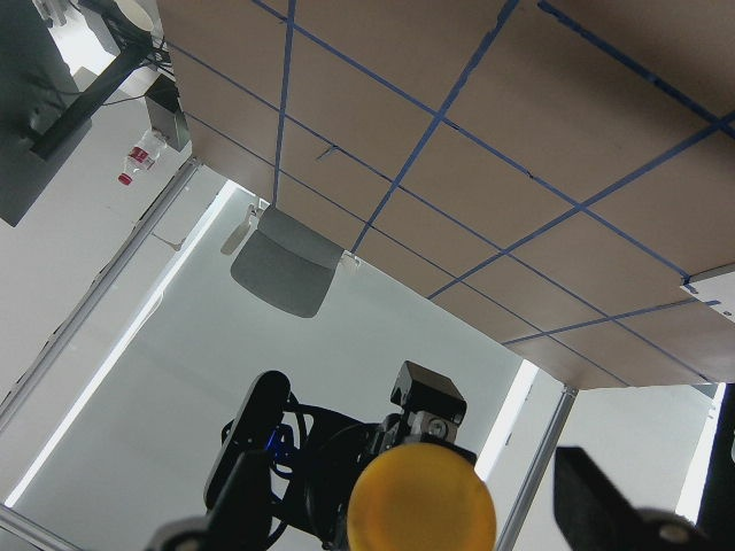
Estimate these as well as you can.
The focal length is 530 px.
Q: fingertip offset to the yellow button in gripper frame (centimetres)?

0.3 right / 1.1 down / 0.4 forward

